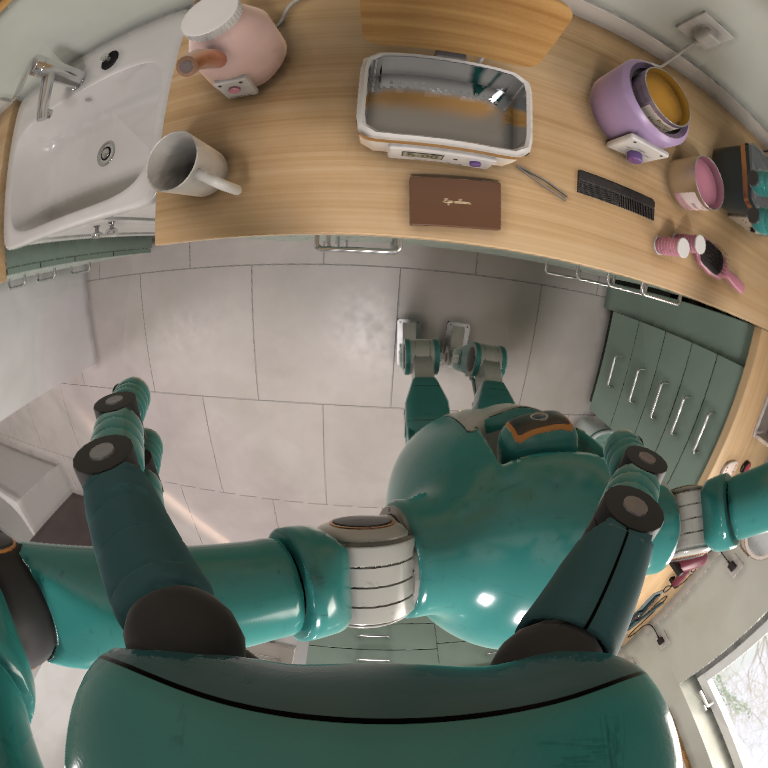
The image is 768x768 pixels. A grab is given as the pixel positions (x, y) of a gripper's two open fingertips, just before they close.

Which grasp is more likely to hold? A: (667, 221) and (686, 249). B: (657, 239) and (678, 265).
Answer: B

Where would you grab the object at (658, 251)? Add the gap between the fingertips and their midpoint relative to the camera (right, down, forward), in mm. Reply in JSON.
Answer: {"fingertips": [[670, 231], [671, 261]], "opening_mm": 54, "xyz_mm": [488, -234, 381]}

